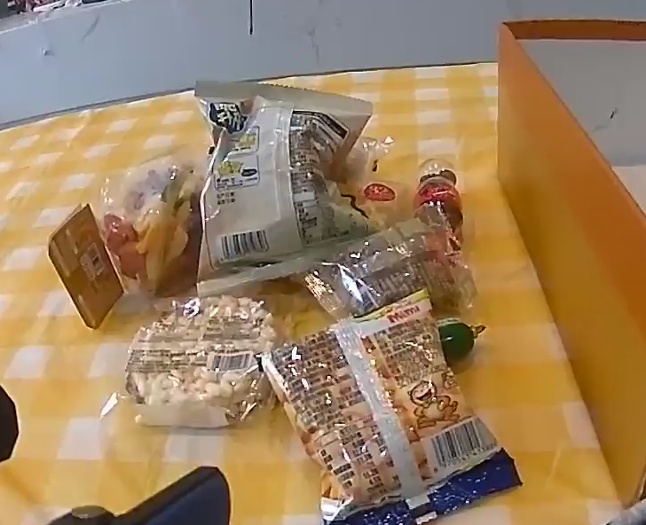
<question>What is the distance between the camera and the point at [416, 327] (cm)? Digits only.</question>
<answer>27.7</answer>
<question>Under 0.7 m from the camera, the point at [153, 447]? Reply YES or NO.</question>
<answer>YES</answer>
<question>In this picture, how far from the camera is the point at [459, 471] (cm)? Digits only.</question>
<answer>25.4</answer>
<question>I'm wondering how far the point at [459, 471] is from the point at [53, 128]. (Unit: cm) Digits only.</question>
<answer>60.4</answer>
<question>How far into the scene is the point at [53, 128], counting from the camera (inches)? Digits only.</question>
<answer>26.9</answer>
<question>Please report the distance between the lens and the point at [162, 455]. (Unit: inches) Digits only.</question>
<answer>11.8</answer>
